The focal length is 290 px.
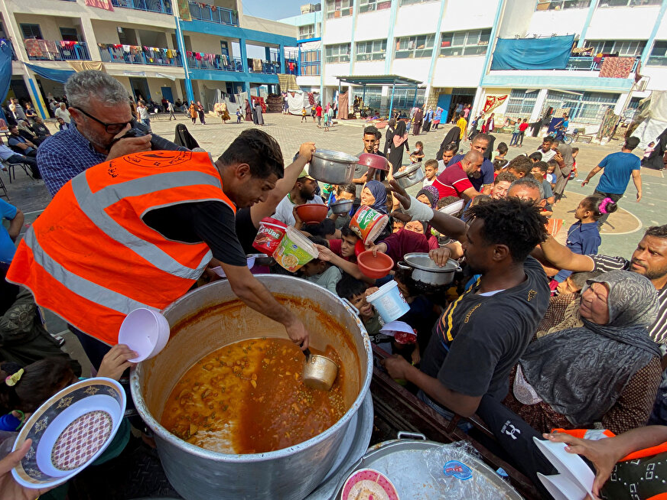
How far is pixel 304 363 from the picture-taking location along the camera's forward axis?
1937 mm

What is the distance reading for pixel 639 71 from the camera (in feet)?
63.7

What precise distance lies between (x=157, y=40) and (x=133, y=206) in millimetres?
33129

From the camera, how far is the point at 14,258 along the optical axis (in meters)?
1.53

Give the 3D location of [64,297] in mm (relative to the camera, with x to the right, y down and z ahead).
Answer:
(-1409, 247, 1508)

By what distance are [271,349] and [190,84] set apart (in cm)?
3025

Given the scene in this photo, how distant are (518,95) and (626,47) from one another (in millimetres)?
7040

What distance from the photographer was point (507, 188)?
13.2 feet

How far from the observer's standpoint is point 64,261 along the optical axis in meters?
1.45

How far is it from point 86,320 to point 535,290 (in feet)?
7.87

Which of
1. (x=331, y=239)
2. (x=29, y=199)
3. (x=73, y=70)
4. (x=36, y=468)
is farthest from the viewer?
(x=73, y=70)

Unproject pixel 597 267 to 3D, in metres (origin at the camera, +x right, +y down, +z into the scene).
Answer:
(2.39, 0.16, 2.66)

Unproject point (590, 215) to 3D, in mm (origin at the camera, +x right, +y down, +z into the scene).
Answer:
(3227, -435, 3682)

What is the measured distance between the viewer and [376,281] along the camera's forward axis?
3030 mm

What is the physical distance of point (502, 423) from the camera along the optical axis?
1.58 m

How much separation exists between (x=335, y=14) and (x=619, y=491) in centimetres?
3839

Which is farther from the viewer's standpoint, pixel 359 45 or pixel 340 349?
pixel 359 45

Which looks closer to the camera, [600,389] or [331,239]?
[600,389]

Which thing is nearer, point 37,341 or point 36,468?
point 36,468

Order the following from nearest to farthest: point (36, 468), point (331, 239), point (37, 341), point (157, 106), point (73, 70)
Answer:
point (36, 468) → point (37, 341) → point (331, 239) → point (73, 70) → point (157, 106)

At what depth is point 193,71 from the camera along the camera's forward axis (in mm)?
25220

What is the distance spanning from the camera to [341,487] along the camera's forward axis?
1.18m

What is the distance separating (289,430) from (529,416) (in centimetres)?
153
